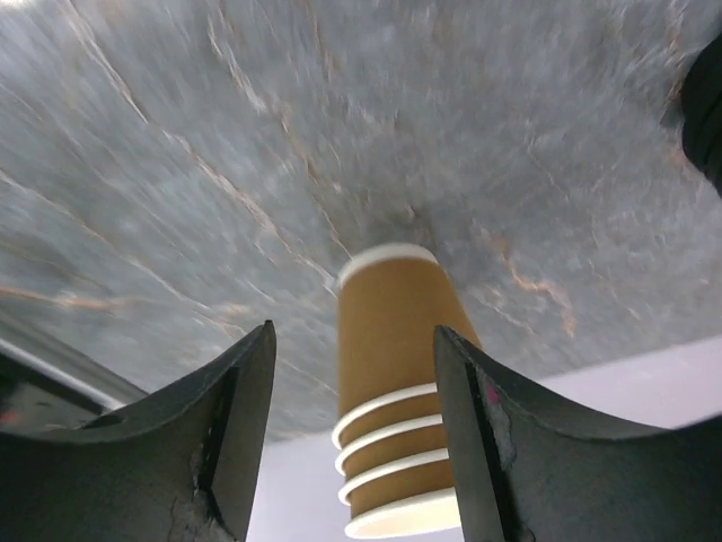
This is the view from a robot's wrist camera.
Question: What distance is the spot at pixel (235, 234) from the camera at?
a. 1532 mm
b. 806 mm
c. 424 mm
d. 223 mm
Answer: d

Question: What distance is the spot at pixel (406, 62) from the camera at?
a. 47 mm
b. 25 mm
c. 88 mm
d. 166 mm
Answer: d

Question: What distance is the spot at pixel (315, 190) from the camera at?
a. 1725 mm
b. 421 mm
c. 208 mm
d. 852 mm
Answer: c

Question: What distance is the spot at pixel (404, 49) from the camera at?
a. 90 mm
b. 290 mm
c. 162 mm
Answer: c

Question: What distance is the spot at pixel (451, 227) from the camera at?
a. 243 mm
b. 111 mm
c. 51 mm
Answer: a

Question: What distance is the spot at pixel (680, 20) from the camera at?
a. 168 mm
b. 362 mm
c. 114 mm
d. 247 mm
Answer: a

